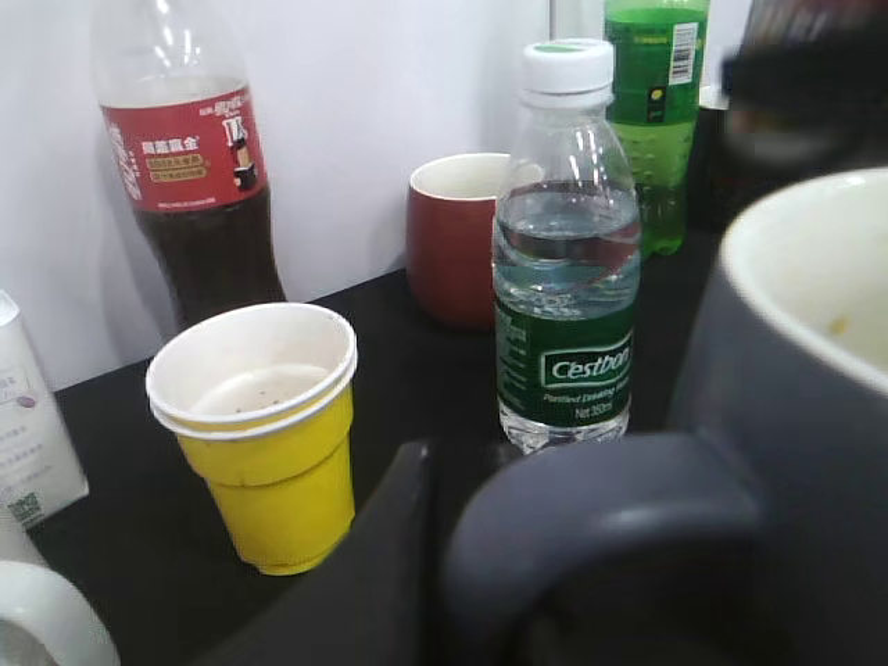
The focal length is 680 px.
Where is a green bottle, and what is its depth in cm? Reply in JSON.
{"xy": [665, 113], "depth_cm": 40.9}
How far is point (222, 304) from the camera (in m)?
0.316
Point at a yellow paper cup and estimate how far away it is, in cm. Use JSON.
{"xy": [265, 432], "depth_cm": 21.1}
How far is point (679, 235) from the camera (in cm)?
45.8
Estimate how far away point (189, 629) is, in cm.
23.6
